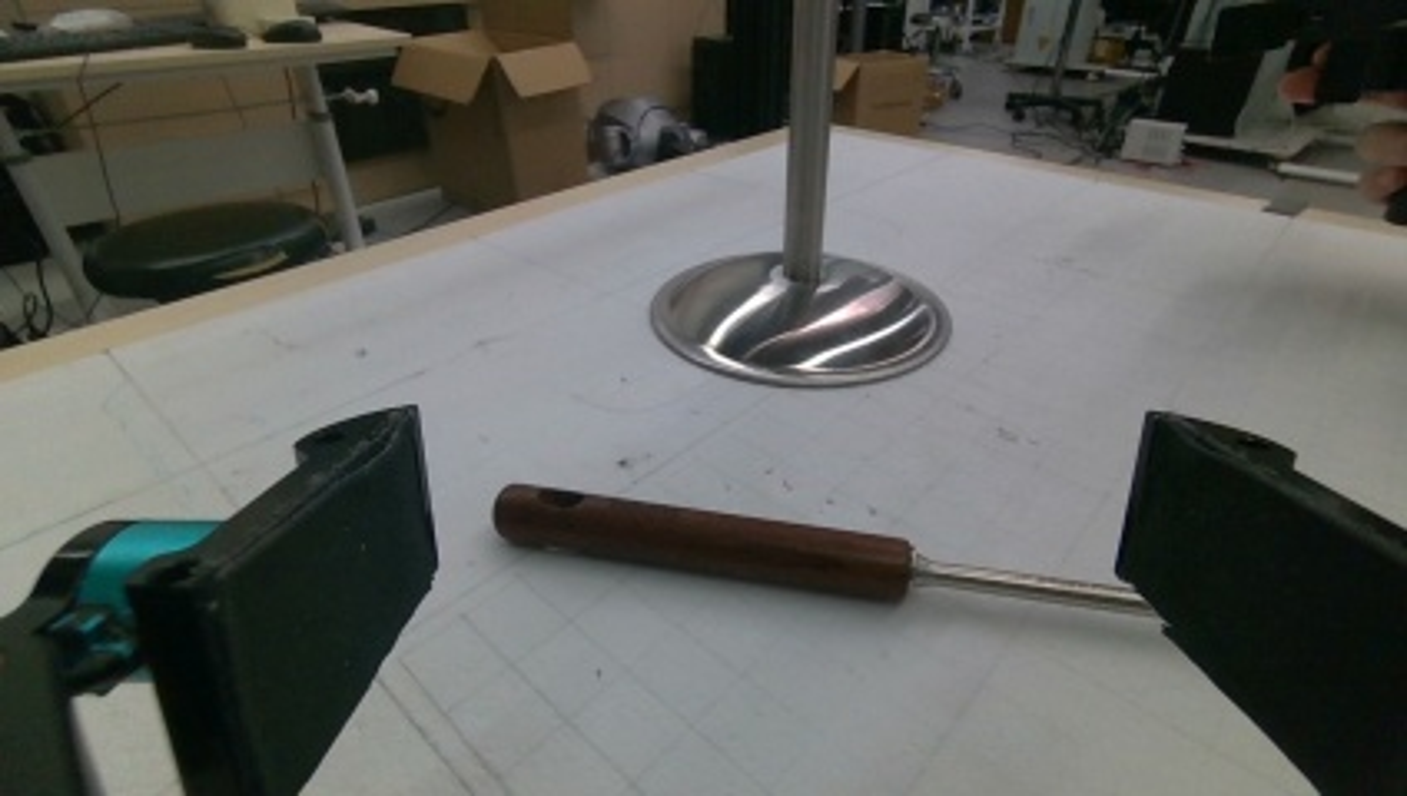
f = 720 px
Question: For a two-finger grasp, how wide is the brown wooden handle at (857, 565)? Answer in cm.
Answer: 1.7cm

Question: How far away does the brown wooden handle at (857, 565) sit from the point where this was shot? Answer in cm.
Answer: 20.3cm

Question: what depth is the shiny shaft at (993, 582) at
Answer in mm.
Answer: 205mm

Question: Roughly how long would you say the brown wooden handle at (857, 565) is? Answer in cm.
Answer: 12.5cm

